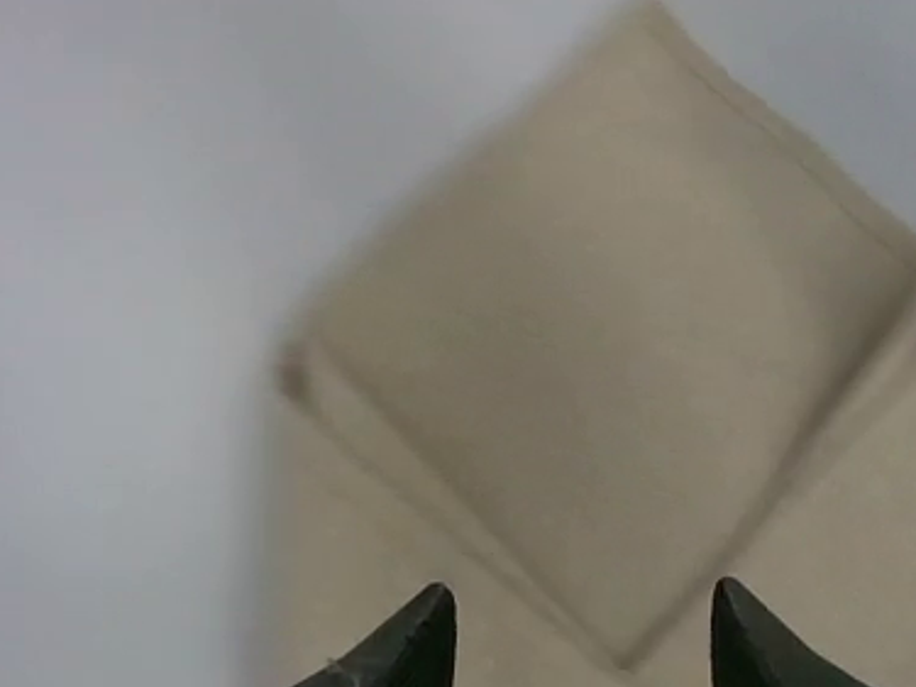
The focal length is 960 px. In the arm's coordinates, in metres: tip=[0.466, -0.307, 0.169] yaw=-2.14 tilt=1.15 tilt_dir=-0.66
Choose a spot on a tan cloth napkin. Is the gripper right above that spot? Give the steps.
Tan cloth napkin: at (646, 358)
Going straight down, the gripper lands at: (492, 667)
Gap right in the image ≈ 0.050 m
Gap up in the image ≈ 0.103 m
Image right, in the arm's axes = (cos(yaw), sin(yaw)) = (cos(-2.14), sin(-2.14)) = (-0.539, -0.842)
Image up, in the arm's axes = (-sin(yaw), cos(yaw)) = (0.842, -0.539)
Move = gap right * image right + gap up * image up = 0.050 * (-0.539, -0.842) + 0.103 * (0.842, -0.539) = (0.060, -0.098) m
New position = tip + move = (0.466, -0.307) + (0.060, -0.098) = (0.526, -0.405) m
Length of the move = sqrt(0.060^2 + (-0.098)^2) = 0.115 m
Lined up (within 0.02 m)? 0.115 >= 0.02, so no
